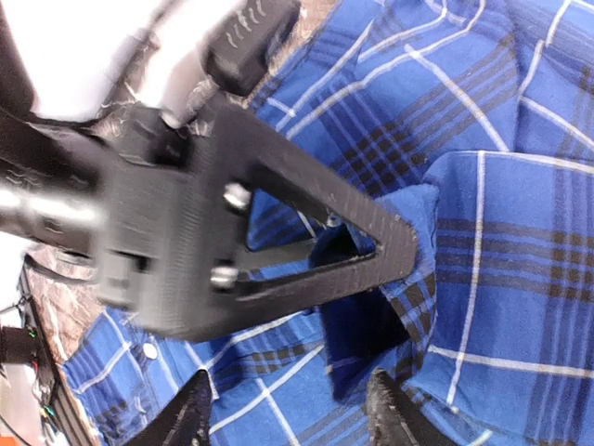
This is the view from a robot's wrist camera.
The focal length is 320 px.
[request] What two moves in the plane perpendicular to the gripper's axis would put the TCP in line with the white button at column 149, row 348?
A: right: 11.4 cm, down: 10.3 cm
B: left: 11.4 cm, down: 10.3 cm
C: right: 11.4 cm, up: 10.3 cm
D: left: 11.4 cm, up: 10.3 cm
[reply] B
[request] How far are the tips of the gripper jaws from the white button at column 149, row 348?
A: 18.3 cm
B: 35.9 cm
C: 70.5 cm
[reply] A
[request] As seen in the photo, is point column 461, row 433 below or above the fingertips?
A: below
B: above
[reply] A
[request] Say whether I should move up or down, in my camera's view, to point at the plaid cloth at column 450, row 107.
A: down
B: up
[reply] B
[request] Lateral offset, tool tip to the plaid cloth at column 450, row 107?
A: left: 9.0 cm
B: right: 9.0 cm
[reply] B
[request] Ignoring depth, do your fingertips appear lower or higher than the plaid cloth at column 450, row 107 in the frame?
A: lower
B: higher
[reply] A
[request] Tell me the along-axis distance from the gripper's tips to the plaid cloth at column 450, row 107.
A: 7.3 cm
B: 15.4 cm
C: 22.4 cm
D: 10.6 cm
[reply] D
